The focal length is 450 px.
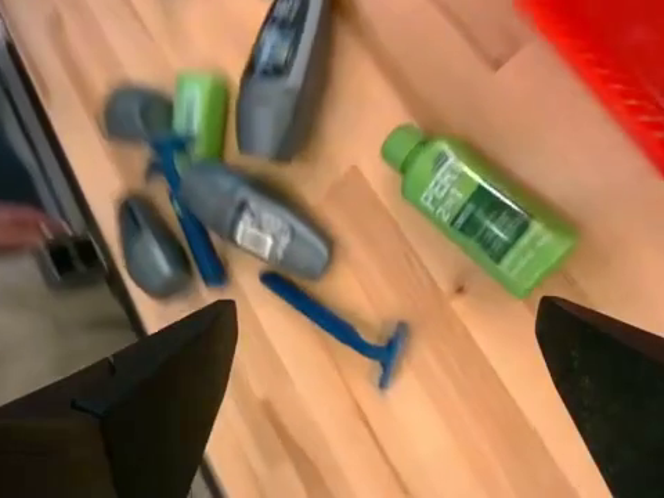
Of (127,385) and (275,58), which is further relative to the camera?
(275,58)

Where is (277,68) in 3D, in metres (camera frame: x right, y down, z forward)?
(-0.029, -0.096, 0.241)

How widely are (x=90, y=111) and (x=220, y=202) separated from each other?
0.251 meters

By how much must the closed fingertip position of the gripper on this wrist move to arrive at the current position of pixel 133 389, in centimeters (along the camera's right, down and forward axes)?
(-4.5, 0.2, -4.2)

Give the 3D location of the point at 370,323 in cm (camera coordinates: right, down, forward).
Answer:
(2.3, 4.4, 27.1)

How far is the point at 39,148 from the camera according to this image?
0.518m

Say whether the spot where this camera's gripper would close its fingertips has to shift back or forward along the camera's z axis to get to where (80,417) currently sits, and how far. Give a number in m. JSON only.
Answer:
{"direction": "back", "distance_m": 0.050}

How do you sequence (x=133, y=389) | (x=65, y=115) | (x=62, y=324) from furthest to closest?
(x=62, y=324) → (x=65, y=115) → (x=133, y=389)

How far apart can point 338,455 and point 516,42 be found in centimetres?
26.6

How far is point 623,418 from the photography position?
3.03 inches

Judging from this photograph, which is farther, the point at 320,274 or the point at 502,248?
the point at 320,274

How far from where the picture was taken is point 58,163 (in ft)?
1.618

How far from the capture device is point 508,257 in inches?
7.40

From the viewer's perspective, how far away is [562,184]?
197mm

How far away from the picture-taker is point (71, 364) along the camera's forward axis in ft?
1.972

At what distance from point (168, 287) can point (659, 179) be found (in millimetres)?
306

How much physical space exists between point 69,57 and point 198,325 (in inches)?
18.60

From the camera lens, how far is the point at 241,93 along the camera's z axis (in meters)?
0.252

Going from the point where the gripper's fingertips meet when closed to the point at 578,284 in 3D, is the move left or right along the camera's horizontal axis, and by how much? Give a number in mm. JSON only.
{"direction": "right", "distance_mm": 96}

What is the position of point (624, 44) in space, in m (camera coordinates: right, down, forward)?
(0.118, -0.082, 0.174)

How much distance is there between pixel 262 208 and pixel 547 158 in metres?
0.157

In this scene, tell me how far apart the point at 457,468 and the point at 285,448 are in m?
0.136

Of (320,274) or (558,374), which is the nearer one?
(558,374)

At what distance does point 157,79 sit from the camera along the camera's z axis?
368 millimetres

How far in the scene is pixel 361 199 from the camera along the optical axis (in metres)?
0.263

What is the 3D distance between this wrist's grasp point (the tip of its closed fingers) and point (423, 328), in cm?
14.7

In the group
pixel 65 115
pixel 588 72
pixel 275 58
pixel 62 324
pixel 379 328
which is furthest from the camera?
pixel 62 324
